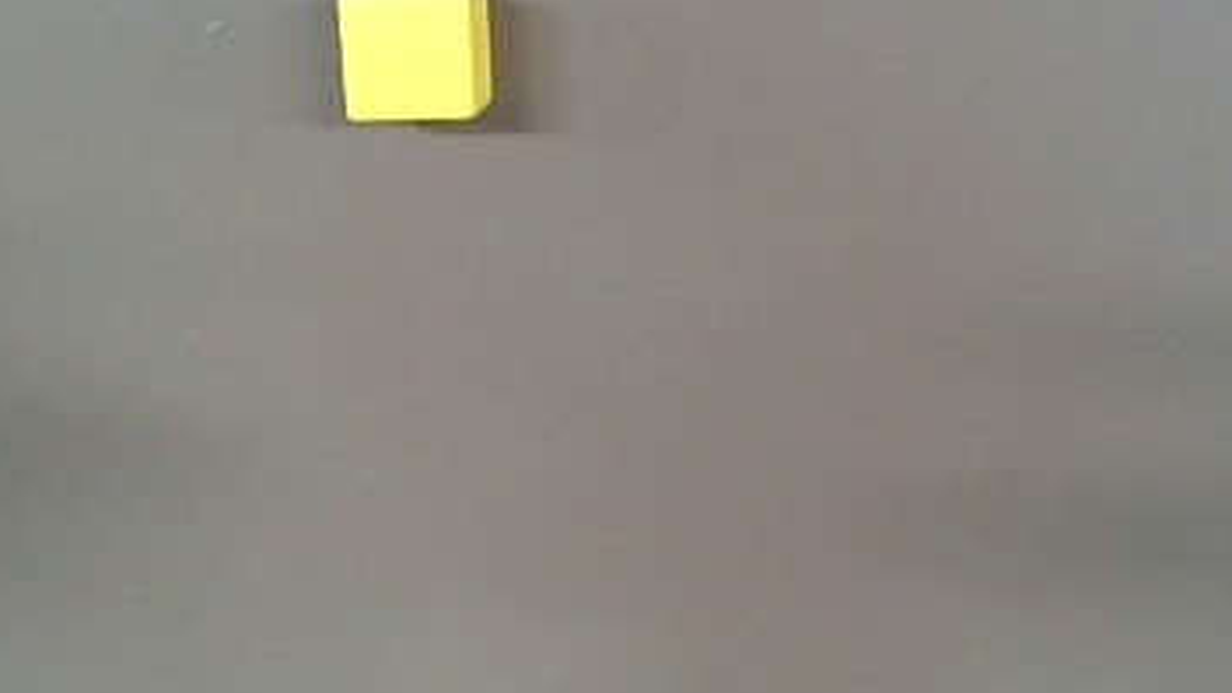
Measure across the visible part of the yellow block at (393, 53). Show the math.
Physical size ≈ 5.4 cm
Edge pixels: (343, 56), (486, 50)
Size in pixels = sqrt((486 - 343)^2 + (56 - 50)^2) = 143 px
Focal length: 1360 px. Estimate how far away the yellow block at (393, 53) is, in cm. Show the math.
Distance from the camera = focal length * physical size / size in pixels = 1360 * 5.4 / 143 = 51.4 cm
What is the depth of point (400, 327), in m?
0.59
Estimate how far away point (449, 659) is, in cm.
62.8
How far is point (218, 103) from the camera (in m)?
0.56
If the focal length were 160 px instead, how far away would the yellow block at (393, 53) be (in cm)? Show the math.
Distance from the camera = focal length * physical size / size in pixels = 160 * 5.4 / 143 = 6.0 cm
